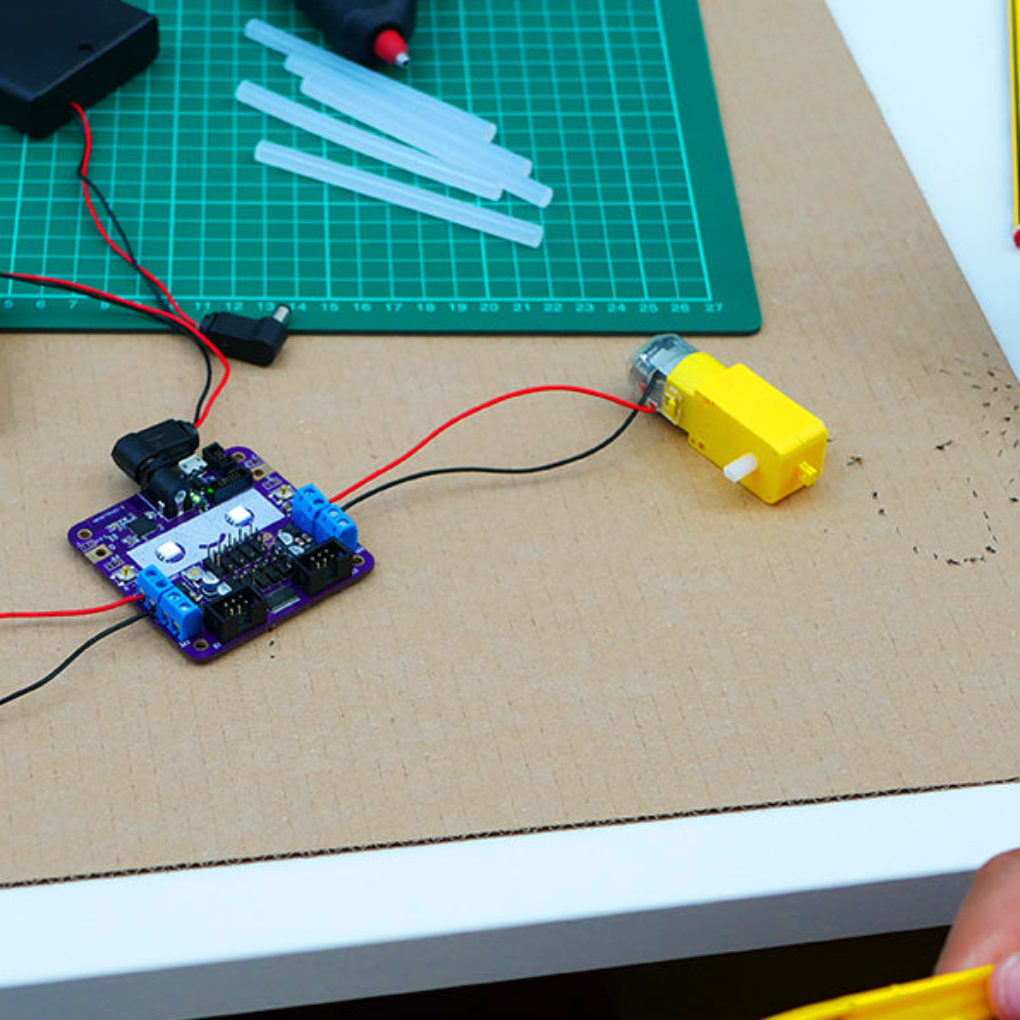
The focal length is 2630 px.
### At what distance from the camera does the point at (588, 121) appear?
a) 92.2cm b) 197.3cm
a

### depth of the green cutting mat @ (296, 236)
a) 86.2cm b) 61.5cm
a

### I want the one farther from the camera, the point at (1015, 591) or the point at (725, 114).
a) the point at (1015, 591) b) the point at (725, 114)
b

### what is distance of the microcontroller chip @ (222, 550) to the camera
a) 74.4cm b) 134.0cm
a

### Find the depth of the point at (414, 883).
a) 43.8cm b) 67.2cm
b

